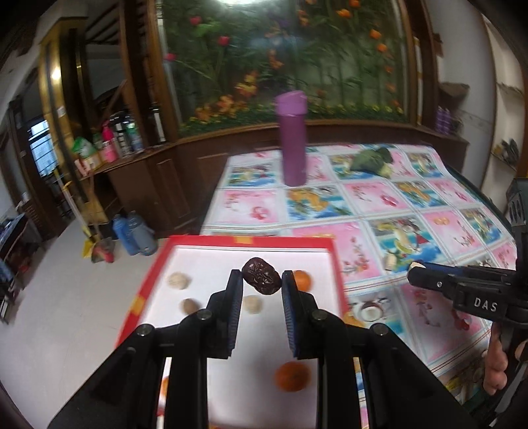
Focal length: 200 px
1. After exchanging the positions of the dark date and the purple flask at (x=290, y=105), would the camera see the purple flask as the nearer of the two?
Yes
2. Suppose the right arm holds the dark date and the left arm holds the purple flask, each across its width. Which arm has its fingers farther apart, right arm or left arm?
Left arm
3. In a largest-first ranking, would it be wrong to place the purple flask behind the dark date?
Yes
4. Counting pixel rows from the top of the image, which of the purple flask or the dark date has the higher row index?
The dark date
